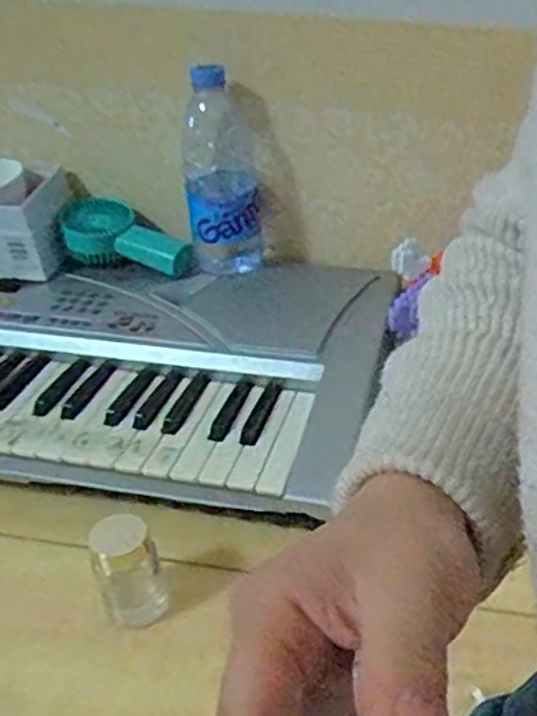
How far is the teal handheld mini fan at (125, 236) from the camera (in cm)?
81.5
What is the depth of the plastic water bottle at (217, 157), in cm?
75.2
